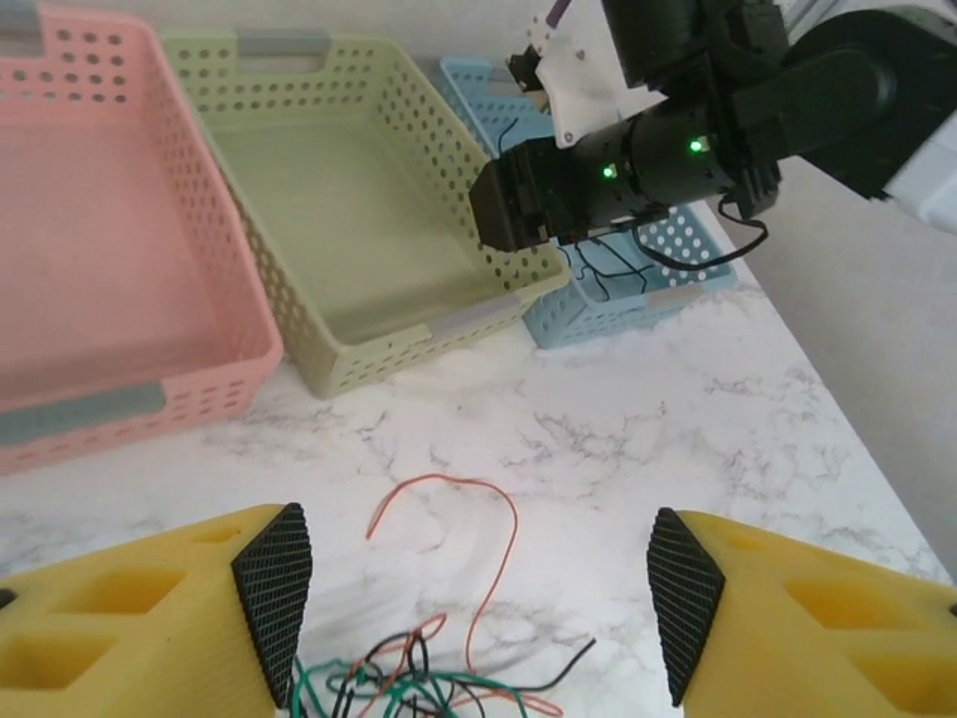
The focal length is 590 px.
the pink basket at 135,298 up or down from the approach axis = down
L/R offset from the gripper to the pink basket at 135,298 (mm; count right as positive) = -234
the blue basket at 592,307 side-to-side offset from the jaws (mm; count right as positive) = 83
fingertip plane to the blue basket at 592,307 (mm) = 345
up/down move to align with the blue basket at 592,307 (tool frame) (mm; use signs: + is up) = -113
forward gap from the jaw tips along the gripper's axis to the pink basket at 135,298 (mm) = 283
